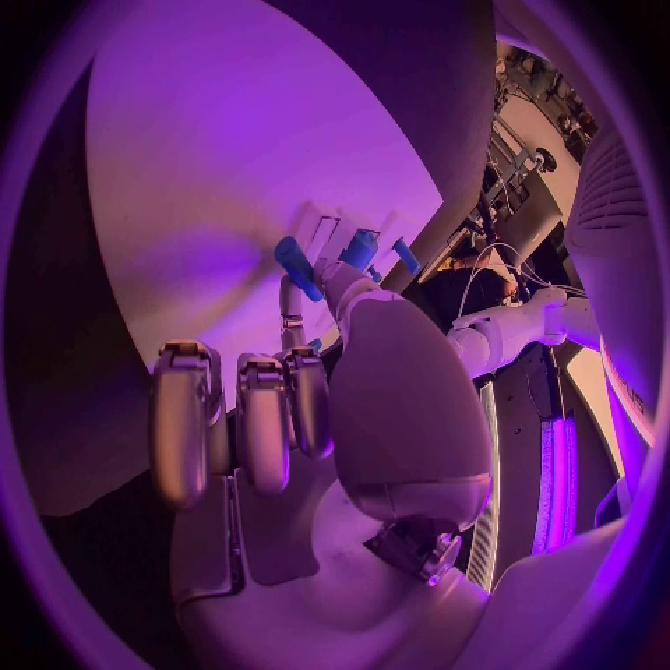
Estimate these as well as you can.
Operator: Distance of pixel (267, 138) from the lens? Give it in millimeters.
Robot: 62 mm from the camera.
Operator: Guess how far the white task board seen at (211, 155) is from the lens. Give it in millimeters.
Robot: 52 mm, roughly.
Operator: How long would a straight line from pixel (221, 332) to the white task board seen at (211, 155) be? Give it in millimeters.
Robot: Close to 109 mm.
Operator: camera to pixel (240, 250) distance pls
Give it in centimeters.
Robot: Estimated at 10 cm.
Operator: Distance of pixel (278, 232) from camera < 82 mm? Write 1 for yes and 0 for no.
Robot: 0
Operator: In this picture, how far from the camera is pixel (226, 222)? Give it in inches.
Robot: Depth: 3 in.
